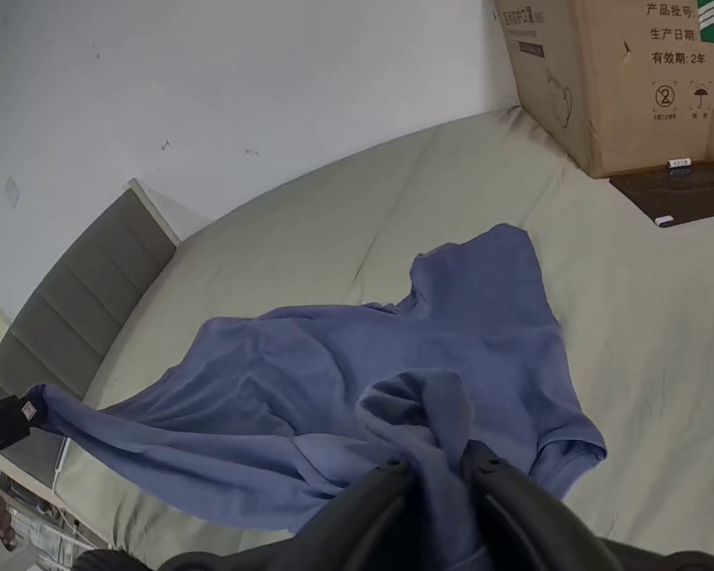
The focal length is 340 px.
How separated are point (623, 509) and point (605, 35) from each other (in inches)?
23.23

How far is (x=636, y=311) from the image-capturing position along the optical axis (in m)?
0.262

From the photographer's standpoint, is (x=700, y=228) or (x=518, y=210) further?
(x=518, y=210)

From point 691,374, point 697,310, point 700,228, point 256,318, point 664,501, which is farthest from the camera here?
point 256,318

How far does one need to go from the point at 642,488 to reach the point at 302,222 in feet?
2.684

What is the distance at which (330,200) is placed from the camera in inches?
33.60

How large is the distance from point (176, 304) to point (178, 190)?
0.687m

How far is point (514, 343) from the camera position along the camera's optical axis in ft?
0.967

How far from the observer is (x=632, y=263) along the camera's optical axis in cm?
30.4

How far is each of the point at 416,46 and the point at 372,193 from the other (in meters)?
0.542

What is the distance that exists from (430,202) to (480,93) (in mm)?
604

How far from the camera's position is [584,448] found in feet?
0.631

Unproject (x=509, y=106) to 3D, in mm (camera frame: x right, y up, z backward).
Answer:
(460, 599, -915)

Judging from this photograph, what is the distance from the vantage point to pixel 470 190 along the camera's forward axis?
584mm

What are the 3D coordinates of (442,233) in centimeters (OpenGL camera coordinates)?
(13.3, 8.4, -51.7)

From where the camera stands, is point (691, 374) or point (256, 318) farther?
point (256, 318)

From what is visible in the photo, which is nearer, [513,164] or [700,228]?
[700,228]

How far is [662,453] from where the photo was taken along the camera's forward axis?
0.163 metres

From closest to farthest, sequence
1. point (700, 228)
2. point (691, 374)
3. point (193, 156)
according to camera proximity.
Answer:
point (691, 374), point (700, 228), point (193, 156)

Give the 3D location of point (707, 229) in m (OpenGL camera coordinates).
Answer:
(0.457, 0.089, -0.270)

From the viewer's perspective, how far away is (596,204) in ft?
1.330

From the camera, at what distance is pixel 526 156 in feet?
1.986

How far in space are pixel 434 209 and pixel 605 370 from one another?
41.5 centimetres
